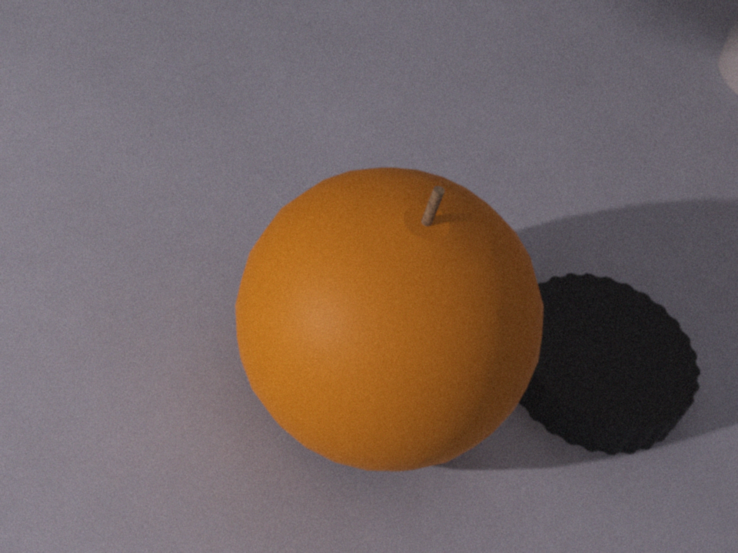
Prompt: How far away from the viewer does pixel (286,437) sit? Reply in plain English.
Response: About 29.4 cm from the camera.

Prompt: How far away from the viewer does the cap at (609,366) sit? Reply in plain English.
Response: About 31.8 cm from the camera.

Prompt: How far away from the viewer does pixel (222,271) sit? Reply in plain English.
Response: About 32.5 cm from the camera.

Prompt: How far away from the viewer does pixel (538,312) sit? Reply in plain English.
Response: About 27.0 cm from the camera.

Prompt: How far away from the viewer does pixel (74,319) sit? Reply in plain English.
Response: About 30.2 cm from the camera.

